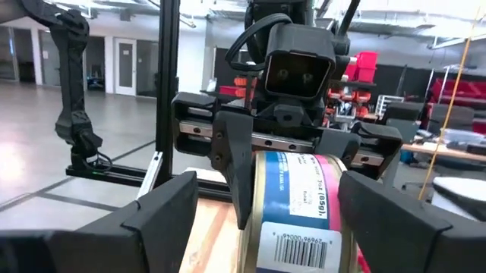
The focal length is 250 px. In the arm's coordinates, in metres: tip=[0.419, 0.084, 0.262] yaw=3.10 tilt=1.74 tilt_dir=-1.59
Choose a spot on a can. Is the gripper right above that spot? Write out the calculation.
Can: at (304, 205)
Spot straight below the gripper: (264, 210)
Offset right in the picture ≈ 0.017 m
Offset up in the picture ≈ -0.001 m
Picture right, in the arm's axes = (cos(yaw), sin(yaw)) = (cos(3.10), sin(3.10)) = (-0.999, 0.042)
Picture up, in the arm's axes = (-sin(yaw), cos(yaw)) = (-0.042, -0.999)
Move = offset right · picture right + offset up · picture up = 0.017 · (-0.999, 0.042) + (-0.001) · (-0.042, -0.999) = (-0.017, 0.002) m
Goal = tip + move = (0.419, 0.084) + (-0.017, 0.002) = (0.402, 0.086) m
Length of the move = √((-0.017)² + 0.002²) = 0.017 m
Lined up (within 0.02 m)? 0.017 < 0.02, so yes
